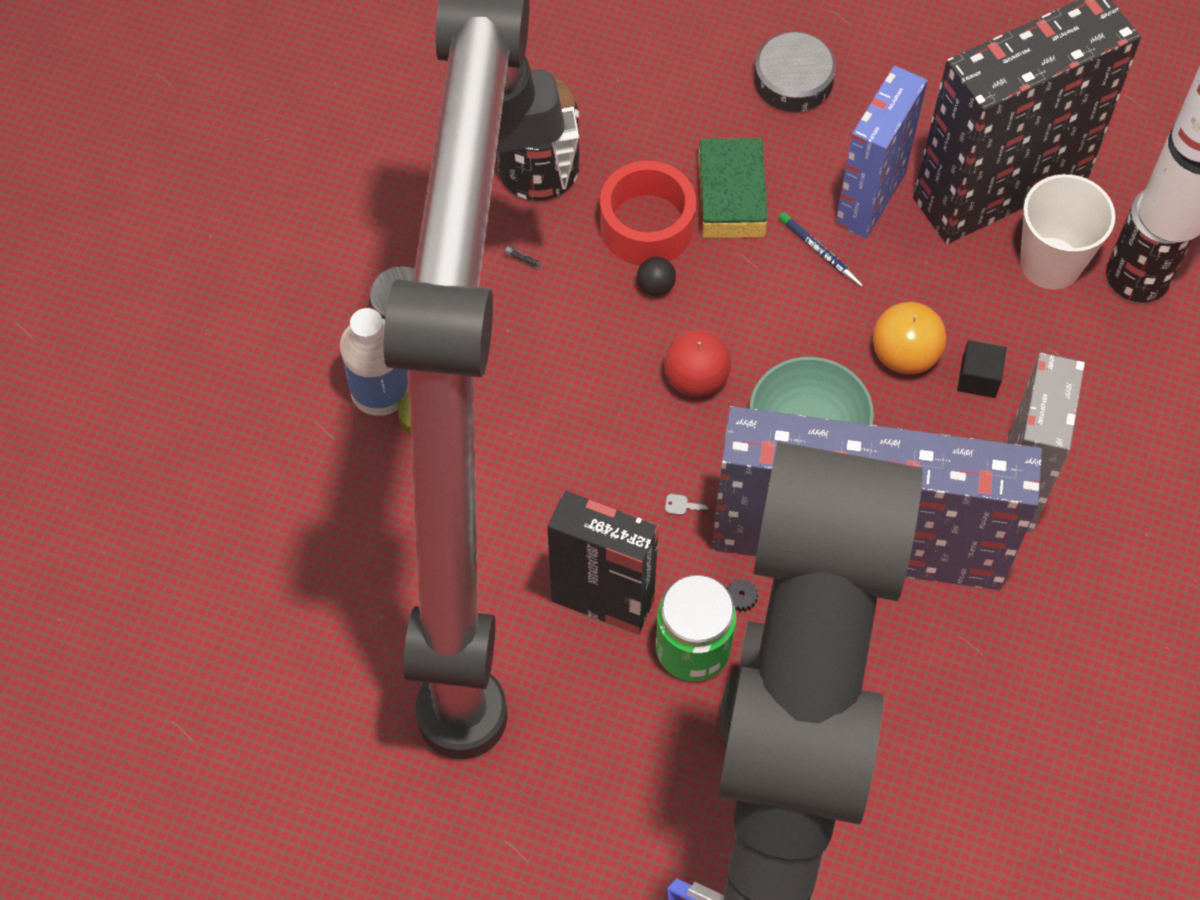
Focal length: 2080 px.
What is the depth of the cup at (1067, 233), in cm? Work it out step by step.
Physical size ≈ 11.3 cm
Edge pixels: (1063, 287), (1072, 175)
Size in pixels = √((1072 - 1063)² + (287 - 175)²) = 112 px
Depth = focal length × physical size / size in pixels = 2080 × 11.3 / 112 = 209.9 cm
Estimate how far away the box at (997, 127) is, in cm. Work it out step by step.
Physical size ≈ 22.2 cm
Edge pixels: (921, 164), (1130, 65)
Size in pixels = √((1130 - 921)² + (164 - 65)²) = 231 px
Depth = focal length × physical size / size in pixels = 2080 × 22.2 / 231 = 199.9 cm
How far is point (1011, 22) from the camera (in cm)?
225.7
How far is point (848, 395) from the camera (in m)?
2.034
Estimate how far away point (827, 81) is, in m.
2.182
